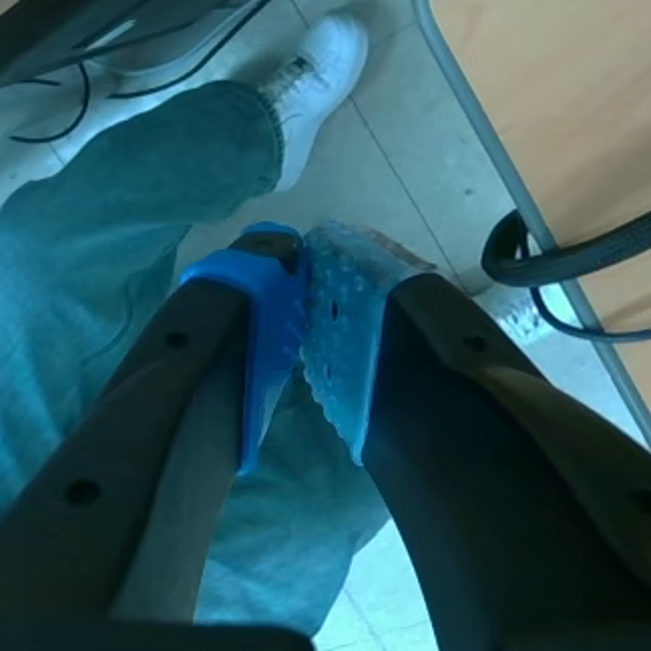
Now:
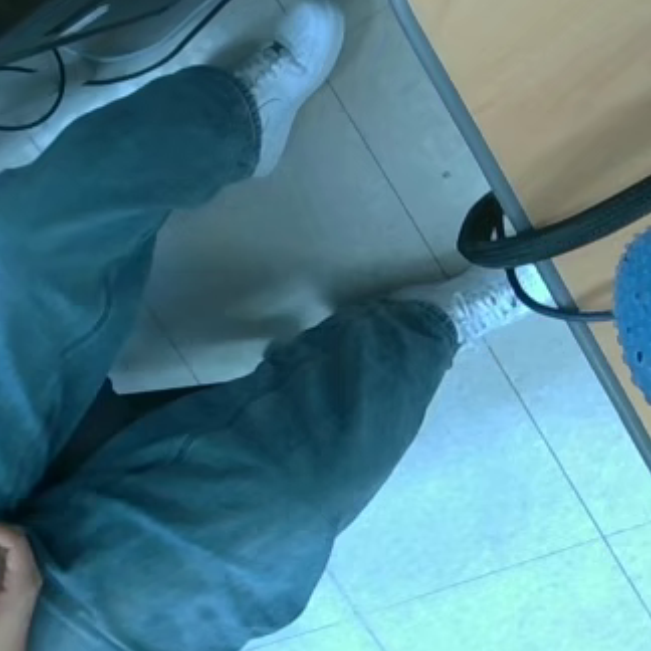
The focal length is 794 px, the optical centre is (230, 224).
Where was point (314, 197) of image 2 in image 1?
[335, 213]
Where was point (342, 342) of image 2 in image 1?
hidden
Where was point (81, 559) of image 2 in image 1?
hidden
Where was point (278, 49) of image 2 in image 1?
[301, 64]
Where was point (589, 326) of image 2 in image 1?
[615, 347]
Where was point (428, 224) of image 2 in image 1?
[450, 241]
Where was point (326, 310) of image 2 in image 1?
hidden
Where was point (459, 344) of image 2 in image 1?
hidden
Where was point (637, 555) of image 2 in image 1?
out of view
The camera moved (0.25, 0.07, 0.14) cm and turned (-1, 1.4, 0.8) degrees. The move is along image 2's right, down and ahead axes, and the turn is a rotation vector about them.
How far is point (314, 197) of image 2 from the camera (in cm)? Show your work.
Same point in image 1: (335, 213)
Lens distortion: small
Without the rotation = (335, 213) rotated by (1, -1.4, -0.8) degrees = (315, 198)
Parallax in x = 315 - 314 = 1 px, too small to triangulate
Depth: about 120.4 cm
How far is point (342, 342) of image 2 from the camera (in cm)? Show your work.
Same point in image 1: hidden, so can't triangulate
Depth: about 99.9 cm
